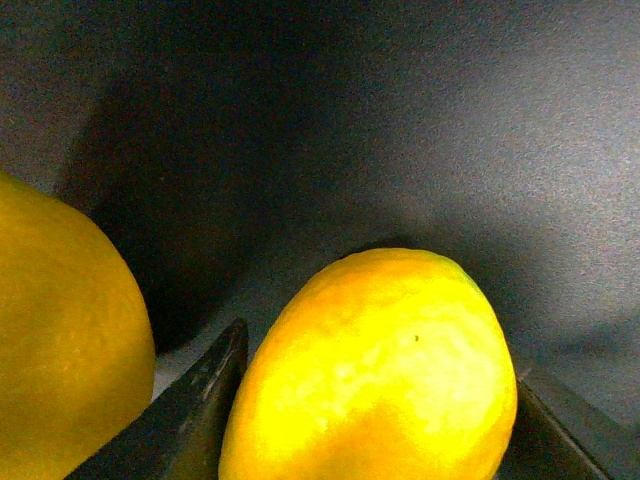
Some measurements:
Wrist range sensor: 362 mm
**The lemon seen at <370, 384> further away than the point seen at <420, 131>? Reply YES or NO.**
NO

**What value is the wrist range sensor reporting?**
362 mm

**How far is the point seen at <420, 131> away from the lemon seen at <370, 384>?**
5.8 cm or so.

**What is the depth value of pixel <620, 342>?**
The camera is 9.3 cm from pixel <620, 342>.

**How far does pixel <304, 269> lie from the point of view of this shot?**
Estimated at 10.9 cm.

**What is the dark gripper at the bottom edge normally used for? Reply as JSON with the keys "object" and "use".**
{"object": "gripper", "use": "grasping and holding things"}

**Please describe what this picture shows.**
Two rounded, smooth yellow objects that look like fruit are on a dark surface, one at the left edge and a brighter one by the dark gripper at the bottom.

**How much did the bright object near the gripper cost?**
Can't tell from the photo.

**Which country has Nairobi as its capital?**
Nairobi is the capital of Kenya.

